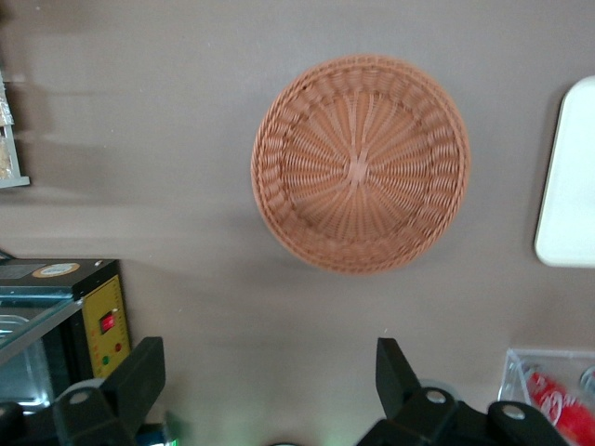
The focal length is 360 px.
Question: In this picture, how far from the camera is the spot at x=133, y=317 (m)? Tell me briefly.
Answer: Maybe 0.623 m.

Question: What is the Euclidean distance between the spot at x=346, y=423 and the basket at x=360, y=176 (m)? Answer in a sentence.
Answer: That's roughly 0.447 m.

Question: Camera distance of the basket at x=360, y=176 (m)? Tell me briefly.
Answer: Around 0.528 m.

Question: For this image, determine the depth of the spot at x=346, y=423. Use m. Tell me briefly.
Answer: Somewhere near 0.650 m.

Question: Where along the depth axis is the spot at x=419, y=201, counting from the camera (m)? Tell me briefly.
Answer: 0.529 m from the camera.

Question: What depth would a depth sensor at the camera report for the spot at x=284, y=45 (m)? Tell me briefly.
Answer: About 0.503 m.

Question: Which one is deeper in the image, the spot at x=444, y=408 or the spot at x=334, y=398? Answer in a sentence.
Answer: It would be the spot at x=334, y=398.

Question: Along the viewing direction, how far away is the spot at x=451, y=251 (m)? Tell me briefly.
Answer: Close to 0.560 m.

